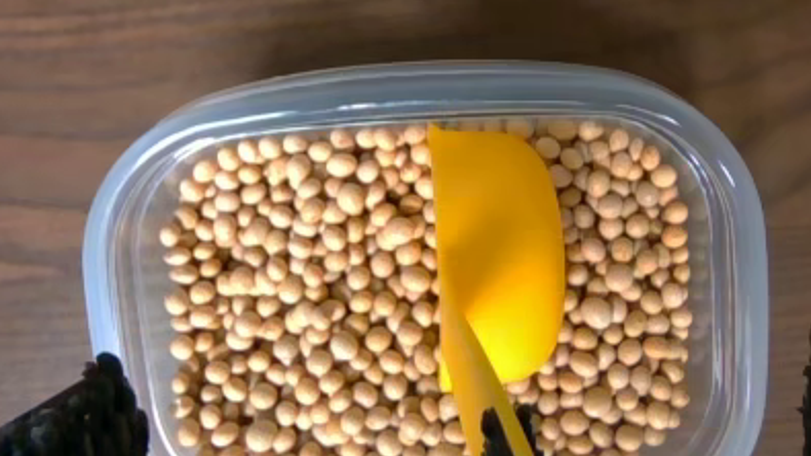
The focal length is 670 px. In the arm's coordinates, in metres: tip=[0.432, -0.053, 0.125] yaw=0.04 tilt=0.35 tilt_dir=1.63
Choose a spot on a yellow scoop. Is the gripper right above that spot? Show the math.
Yellow scoop: at (495, 202)
Going straight down, the gripper lands at: (454, 309)
Offset right in the image ≈ 0.010 m
Offset up in the image ≈ 0.024 m
Image right, in the arm's axes = (cos(yaw), sin(yaw)) = (cos(0.04), sin(0.04)) = (0.999, 0.040)
Image up, in the arm's axes = (-sin(yaw), cos(yaw)) = (-0.040, 0.999)
Move = offset right × image right + offset up × image up = 0.010 × (0.999, 0.040) + 0.024 × (-0.040, 0.999) = (0.009, 0.024) m
Goal = tip + move = (0.432, -0.053) + (0.009, 0.024) = (0.441, -0.029) m
Length of the move = √(0.009² + 0.024²) = 0.026 m
Lined up (within 0.02 m)? 0.026 ≥ 0.02, so no
